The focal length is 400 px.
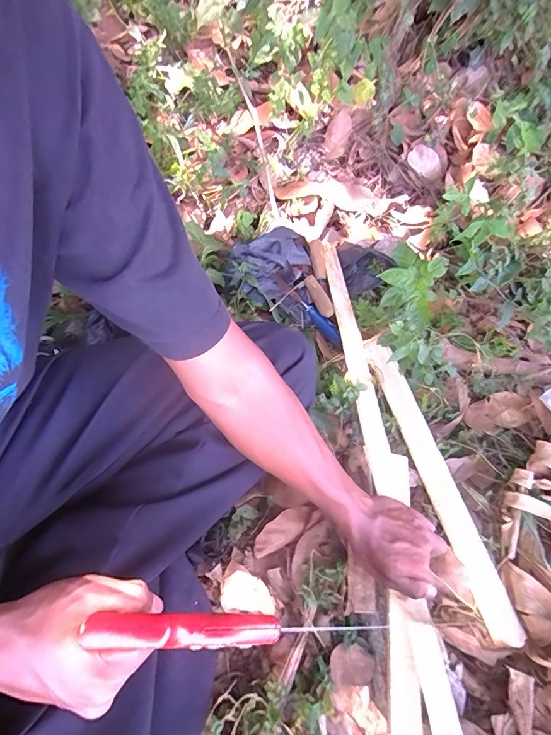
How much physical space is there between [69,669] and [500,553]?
1.783 feet

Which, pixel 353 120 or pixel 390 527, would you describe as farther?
pixel 353 120

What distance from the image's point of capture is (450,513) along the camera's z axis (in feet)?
1.916

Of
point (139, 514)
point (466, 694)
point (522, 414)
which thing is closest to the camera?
point (139, 514)

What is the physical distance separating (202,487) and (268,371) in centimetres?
14.8

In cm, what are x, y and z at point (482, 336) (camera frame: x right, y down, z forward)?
(39.0, -5.9, 75.6)

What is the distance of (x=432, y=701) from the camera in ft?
1.341

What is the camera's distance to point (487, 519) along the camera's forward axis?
59.0cm

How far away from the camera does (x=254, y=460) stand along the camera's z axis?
1.365ft

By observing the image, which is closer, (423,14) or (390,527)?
(390,527)

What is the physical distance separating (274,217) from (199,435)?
52.6cm

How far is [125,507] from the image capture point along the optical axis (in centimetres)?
40.7

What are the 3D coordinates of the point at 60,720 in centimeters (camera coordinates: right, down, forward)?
(-16.2, 26.6, 30.3)

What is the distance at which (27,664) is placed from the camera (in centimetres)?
24.2

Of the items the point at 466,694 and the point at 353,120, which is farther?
the point at 353,120

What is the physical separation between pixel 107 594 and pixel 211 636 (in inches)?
2.98

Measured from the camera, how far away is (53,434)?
0.416 meters

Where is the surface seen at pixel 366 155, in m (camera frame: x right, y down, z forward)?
(0.204, -0.475, 0.899)

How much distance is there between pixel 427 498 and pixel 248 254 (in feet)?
1.588

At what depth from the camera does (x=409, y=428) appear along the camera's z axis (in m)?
0.650

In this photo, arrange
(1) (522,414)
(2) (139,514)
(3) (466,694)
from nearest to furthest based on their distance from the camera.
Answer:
1. (2) (139,514)
2. (3) (466,694)
3. (1) (522,414)

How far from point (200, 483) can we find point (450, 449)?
412mm

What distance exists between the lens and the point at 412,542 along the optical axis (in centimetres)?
46.2
